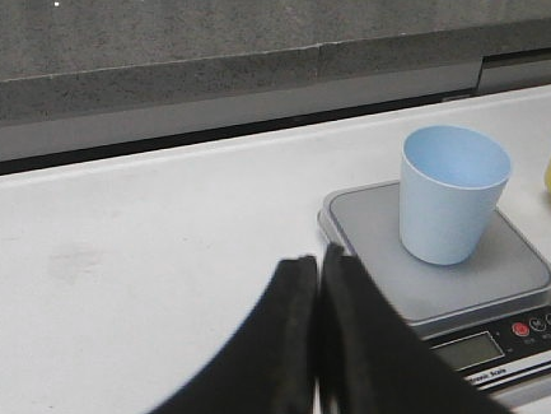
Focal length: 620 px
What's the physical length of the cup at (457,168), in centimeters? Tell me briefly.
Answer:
Roughly 9.8 centimetres at its longest.
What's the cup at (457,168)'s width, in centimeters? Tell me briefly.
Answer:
The cup at (457,168): about 6.5 centimetres.
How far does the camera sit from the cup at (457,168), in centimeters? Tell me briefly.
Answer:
About 46.0 centimetres from the camera.
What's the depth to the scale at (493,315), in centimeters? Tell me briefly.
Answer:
44.2 centimetres, roughly.
